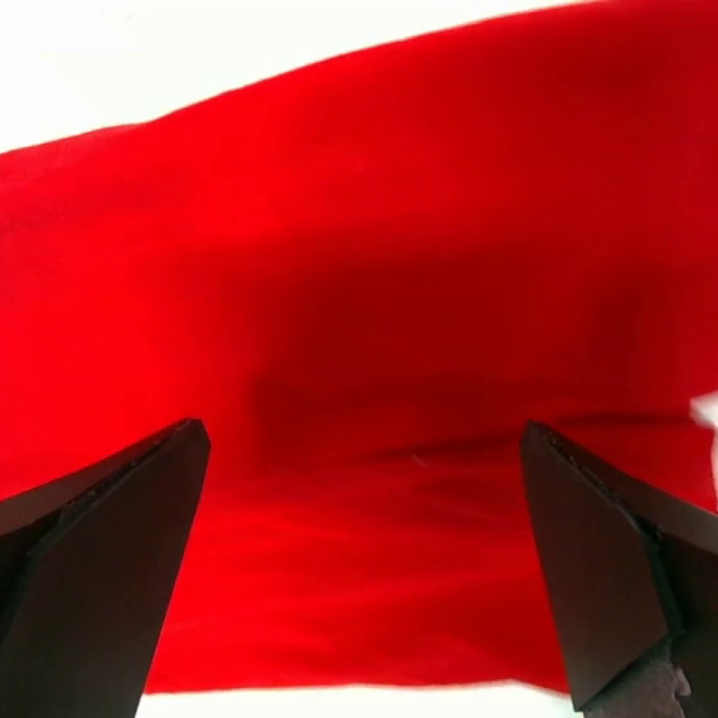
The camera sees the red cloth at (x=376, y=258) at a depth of 14.9 centimeters.
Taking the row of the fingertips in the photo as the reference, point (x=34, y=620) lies below it.
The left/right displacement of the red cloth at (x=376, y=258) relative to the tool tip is 0.3 centimeters right.
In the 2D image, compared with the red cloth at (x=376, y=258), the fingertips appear lower.
